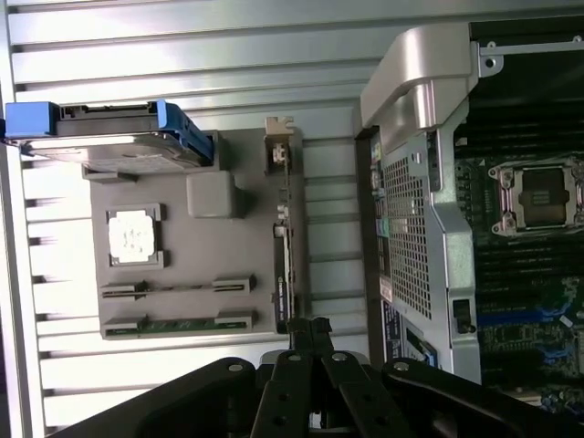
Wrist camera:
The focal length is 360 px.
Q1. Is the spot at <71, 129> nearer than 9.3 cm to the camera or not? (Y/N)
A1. N

